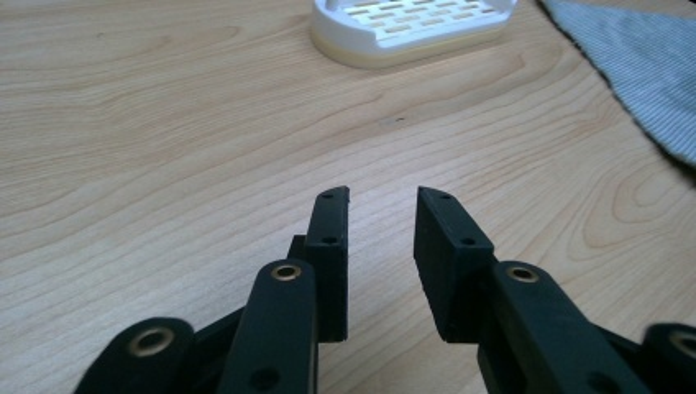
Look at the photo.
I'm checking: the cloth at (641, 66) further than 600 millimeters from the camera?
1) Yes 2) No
2
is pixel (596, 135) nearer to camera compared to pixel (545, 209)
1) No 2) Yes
1
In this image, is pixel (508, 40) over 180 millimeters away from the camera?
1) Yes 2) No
1
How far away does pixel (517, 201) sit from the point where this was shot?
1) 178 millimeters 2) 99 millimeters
1
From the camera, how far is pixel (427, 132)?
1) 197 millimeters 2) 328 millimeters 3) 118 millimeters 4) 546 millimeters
1
